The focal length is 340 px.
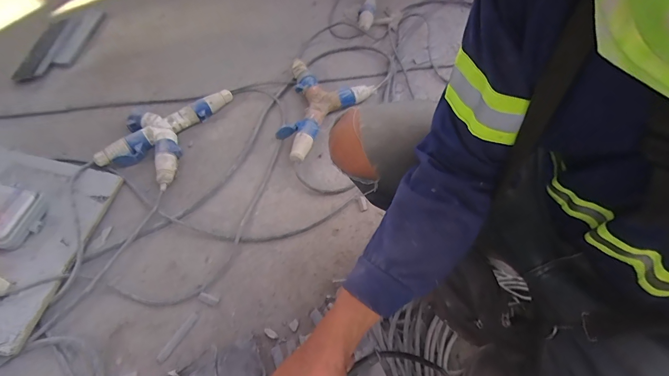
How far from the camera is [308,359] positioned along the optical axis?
1.061ft

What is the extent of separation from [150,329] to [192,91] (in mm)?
682

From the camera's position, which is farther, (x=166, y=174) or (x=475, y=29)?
(x=166, y=174)

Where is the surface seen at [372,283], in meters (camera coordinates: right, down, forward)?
(0.039, 0.098, 0.345)

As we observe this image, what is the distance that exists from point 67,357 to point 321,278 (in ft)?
1.632

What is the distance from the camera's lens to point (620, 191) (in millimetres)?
263

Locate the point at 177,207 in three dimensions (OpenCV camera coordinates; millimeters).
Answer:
(-369, 46, 791)

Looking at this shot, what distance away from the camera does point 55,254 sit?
2.297 ft

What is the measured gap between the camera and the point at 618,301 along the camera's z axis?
14.10 inches

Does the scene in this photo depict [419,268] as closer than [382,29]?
Yes

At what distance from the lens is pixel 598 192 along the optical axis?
0.962 ft

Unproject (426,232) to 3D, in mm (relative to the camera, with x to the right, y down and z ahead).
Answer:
(97, 47, 357)

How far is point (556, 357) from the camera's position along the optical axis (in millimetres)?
380

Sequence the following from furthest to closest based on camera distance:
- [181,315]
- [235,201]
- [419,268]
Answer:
[235,201]
[181,315]
[419,268]

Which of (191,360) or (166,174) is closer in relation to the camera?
(191,360)

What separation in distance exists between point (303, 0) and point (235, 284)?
110.5cm

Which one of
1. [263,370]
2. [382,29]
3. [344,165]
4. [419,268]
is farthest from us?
[382,29]

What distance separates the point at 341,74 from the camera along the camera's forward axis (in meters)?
1.069

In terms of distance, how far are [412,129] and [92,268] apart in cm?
71.4

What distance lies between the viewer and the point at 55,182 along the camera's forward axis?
2.538 feet

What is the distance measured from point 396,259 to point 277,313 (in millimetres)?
439

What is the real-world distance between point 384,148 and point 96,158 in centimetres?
74.7

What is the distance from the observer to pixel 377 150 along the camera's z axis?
0.461 m
